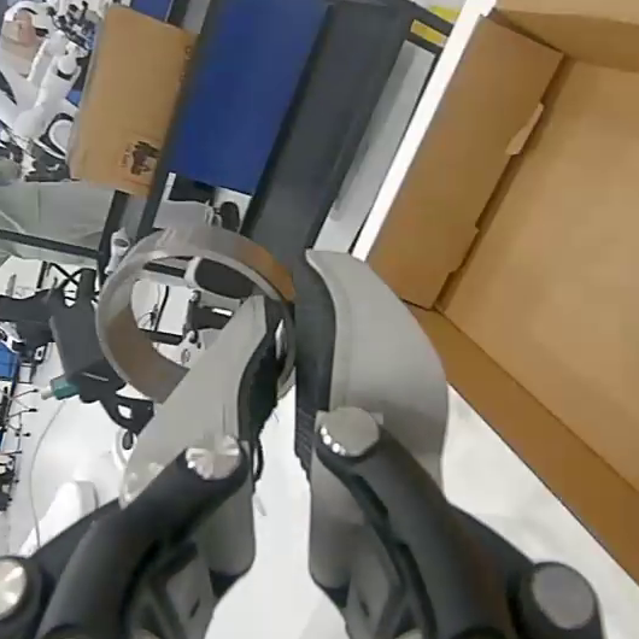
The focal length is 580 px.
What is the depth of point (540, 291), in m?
0.385
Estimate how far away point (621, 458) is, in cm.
31.7
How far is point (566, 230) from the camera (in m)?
0.376
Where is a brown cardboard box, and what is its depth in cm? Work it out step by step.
Position in the image: (142, 56)
Opposite edges: (105, 185), (151, 18)
Apparent size = √((151 - 105)² + (185 - 18)²) = 173 px
Actual size ≈ 31.1 cm
Depth = focal length × actual size / apparent size = 580 × 31.1 / 173 = 104.3 cm
